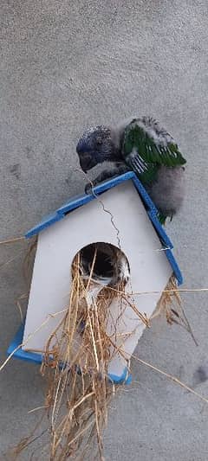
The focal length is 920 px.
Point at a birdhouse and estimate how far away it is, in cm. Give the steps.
Location: (100, 231)
Endpoints: (41, 361), (143, 188)
Span in the image = sqrt((143 - 41)^2 + (361 - 188)^2) = 201 px
True span ≈ 18.4 cm
Distance from the camera = focal length * true span / span in the image = 920 * 18.4 / 201 = 84.2 cm
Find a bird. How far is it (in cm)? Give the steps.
Location: (138, 158)
Endpoints: (87, 129), (185, 188)
Span in the image = sqrt((185 - 87)^2 + (188 - 129)^2) = 114 px
True span ≈ 10.4 cm
Distance from the camera = focal length * true span / span in the image = 920 * 10.4 / 114 = 83.9 cm
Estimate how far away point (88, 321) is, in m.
0.839
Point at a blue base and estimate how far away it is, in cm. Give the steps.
Location: (40, 357)
Endpoints: (9, 344), (131, 381)
Span in the image = sqrt((131 - 9)^2 + (381 - 344)^2) = 127 px
True span ≈ 12.4 cm
Distance from the camera = focal length * true span / span in the image = 920 * 12.4 / 127 = 89.8 cm
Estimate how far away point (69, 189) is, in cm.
98.3
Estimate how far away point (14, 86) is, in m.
0.976
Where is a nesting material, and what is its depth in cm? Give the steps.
Location: (87, 354)
Endpoints: (63, 459), (110, 248)
Span in the image = sqrt((110 - 63)^2 + (459 - 248)^2) = 216 px
True span ≈ 20.1 cm
Distance from the camera = focal length * true span / span in the image = 920 * 20.1 / 216 = 85.6 cm
